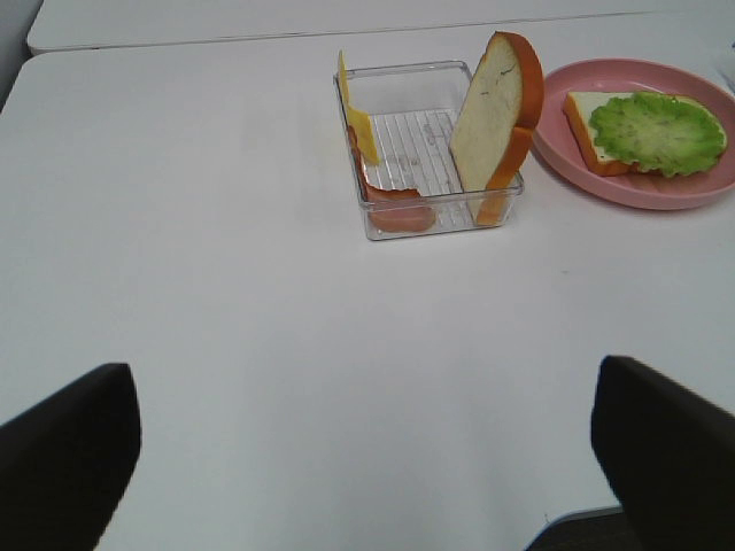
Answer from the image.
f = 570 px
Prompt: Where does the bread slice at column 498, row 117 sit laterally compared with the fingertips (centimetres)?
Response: 10.9 to the right

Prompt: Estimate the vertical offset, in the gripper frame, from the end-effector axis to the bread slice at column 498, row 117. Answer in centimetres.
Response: 1.2 up

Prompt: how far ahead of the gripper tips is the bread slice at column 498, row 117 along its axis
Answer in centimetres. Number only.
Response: 34.7

